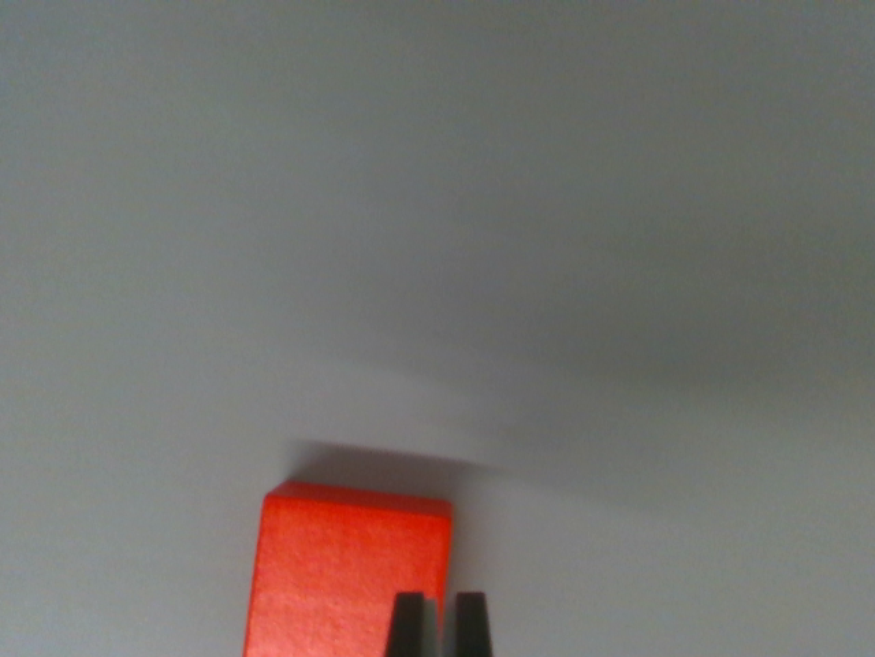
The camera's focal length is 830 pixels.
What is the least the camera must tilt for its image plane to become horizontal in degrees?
2
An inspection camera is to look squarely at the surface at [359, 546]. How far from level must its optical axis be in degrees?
87
